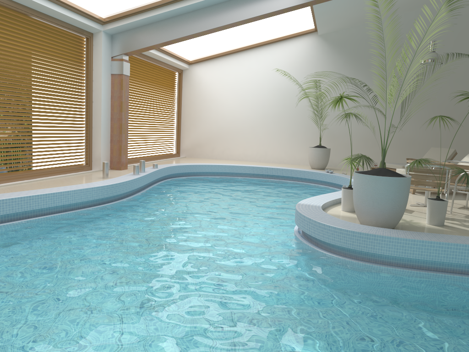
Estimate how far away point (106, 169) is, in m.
7.962
